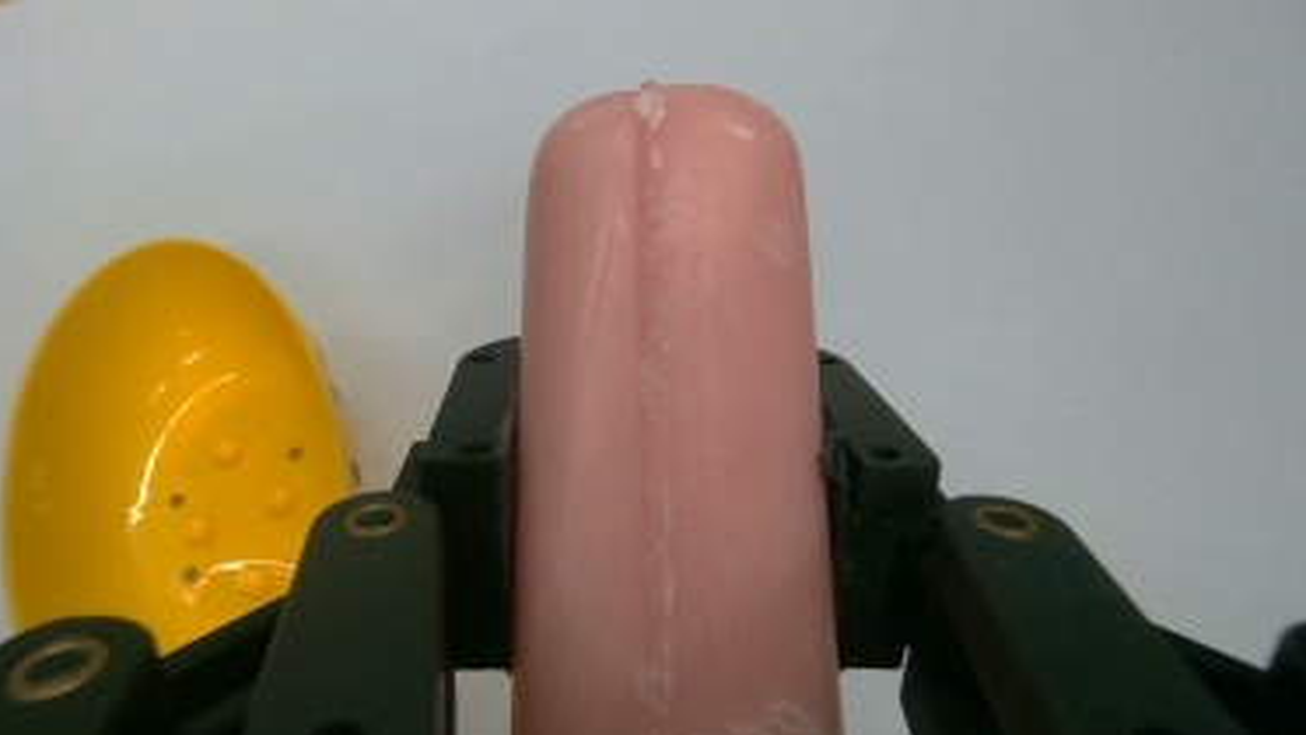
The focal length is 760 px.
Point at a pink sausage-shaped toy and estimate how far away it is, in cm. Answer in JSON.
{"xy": [663, 225], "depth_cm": 8.6}
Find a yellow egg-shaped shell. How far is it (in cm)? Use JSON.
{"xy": [173, 449], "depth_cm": 19.8}
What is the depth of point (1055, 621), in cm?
6.1
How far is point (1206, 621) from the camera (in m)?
0.205
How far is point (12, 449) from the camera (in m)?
0.168
